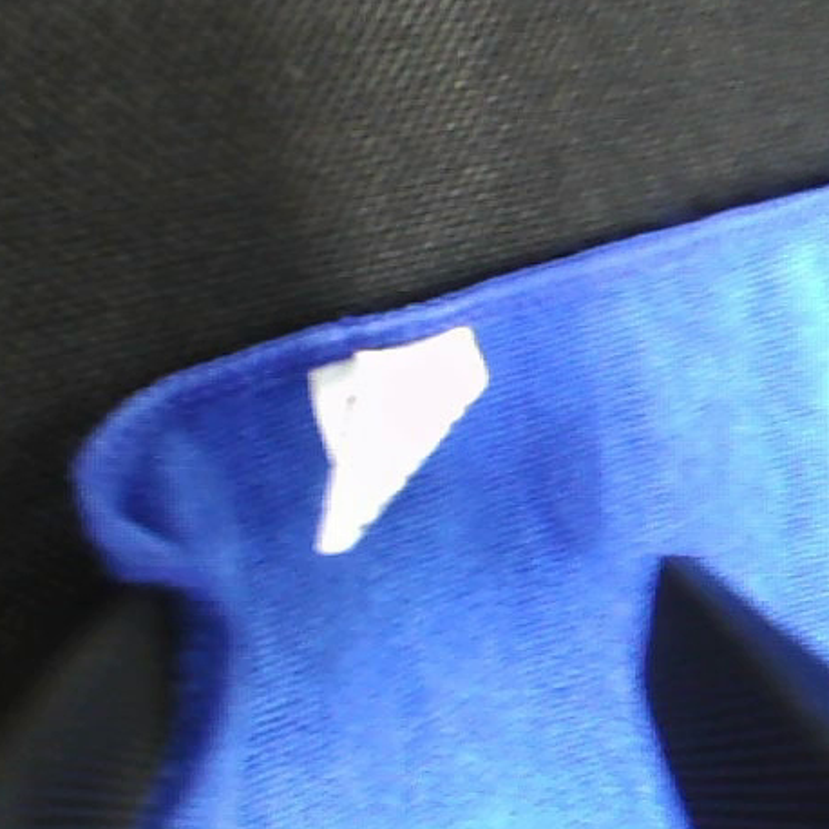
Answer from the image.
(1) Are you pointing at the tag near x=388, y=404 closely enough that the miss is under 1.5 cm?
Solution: No
